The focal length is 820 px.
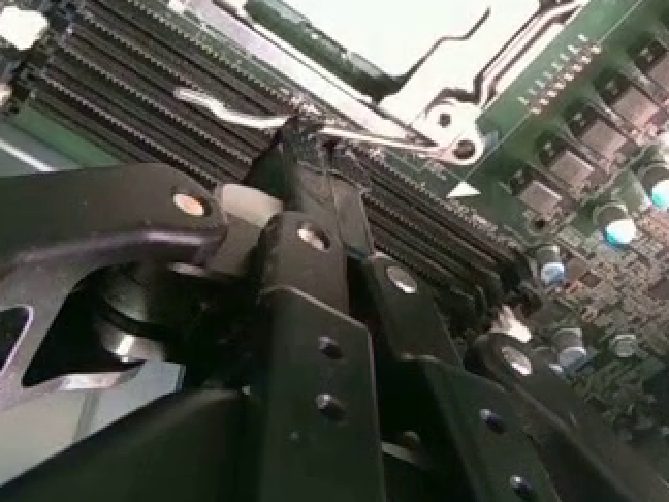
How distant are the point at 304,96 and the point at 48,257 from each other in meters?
0.123

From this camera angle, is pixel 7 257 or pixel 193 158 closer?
pixel 7 257

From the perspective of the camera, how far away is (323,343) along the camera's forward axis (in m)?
0.095

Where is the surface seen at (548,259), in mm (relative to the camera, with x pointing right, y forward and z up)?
(56, 225, -2)

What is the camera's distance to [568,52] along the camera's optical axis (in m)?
0.197

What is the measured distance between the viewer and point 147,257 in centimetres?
10.2

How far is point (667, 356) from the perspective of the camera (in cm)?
25.4

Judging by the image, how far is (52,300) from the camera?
93mm

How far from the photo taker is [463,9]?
0.182 metres

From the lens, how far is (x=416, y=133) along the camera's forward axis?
0.205 m

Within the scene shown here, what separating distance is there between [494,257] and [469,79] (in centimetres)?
5.5

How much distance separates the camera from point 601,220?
220 millimetres

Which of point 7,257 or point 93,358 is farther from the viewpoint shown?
point 93,358

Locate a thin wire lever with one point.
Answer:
(257, 122)

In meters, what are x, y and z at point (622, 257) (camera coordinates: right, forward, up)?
(0.078, 0.233, -0.002)

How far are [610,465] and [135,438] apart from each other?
0.204 feet

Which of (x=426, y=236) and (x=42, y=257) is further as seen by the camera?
(x=426, y=236)

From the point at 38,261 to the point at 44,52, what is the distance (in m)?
0.117
